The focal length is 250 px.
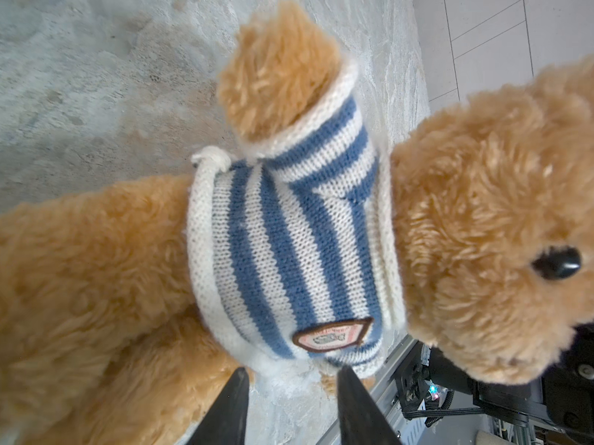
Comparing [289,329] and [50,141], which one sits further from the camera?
[50,141]

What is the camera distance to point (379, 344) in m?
0.11

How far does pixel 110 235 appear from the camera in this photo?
89mm

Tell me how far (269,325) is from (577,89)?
0.13m

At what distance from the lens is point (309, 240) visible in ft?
0.30

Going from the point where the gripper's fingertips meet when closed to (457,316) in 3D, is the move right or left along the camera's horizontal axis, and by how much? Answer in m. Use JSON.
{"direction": "right", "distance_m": 0.062}

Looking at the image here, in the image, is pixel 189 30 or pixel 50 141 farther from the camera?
pixel 189 30

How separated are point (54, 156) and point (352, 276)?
0.552 feet

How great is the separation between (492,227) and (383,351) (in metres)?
0.07

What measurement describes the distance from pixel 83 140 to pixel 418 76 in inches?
24.85

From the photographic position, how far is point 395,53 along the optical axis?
49.3 centimetres

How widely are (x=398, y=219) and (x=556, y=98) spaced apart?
2.38 inches

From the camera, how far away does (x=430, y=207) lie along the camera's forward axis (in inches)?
3.65

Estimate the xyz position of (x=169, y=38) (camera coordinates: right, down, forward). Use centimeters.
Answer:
(-9.5, -12.8, 19.1)

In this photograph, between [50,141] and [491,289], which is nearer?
[491,289]

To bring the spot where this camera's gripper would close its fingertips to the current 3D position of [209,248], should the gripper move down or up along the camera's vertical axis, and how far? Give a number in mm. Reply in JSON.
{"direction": "up", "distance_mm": 47}

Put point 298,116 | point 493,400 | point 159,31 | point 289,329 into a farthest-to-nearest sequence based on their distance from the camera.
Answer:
point 493,400, point 159,31, point 289,329, point 298,116

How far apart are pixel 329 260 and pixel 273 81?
2.32 inches

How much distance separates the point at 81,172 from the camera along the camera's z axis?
14.3 centimetres

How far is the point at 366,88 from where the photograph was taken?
0.40m

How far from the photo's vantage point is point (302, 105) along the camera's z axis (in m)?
0.08

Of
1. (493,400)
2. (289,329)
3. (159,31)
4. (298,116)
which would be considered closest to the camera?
(298,116)

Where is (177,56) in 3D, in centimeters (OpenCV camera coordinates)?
(-9.0, -11.6, 19.2)

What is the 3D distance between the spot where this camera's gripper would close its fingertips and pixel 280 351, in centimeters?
1.8

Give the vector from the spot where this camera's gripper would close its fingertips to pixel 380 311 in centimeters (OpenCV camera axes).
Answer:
(3.5, -2.3, 0.7)

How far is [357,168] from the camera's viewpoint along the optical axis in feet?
0.29

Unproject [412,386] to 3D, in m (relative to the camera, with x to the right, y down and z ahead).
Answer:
(0.172, 0.229, 0.361)
